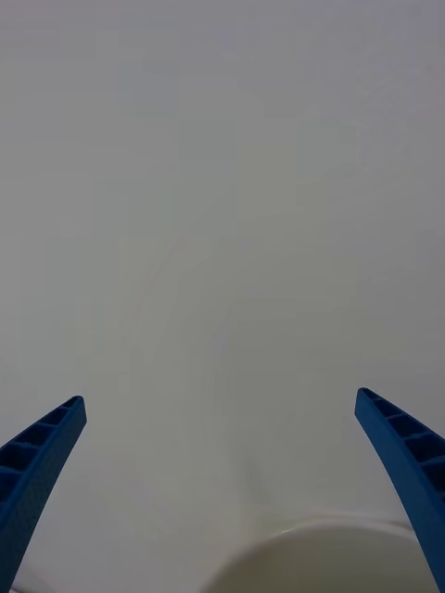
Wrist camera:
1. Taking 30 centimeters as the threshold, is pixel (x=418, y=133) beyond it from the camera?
No.
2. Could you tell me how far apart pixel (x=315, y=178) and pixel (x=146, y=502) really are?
27.4 centimeters.
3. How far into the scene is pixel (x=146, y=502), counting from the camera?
28.9 centimeters.
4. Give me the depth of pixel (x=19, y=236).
31.5 centimeters.
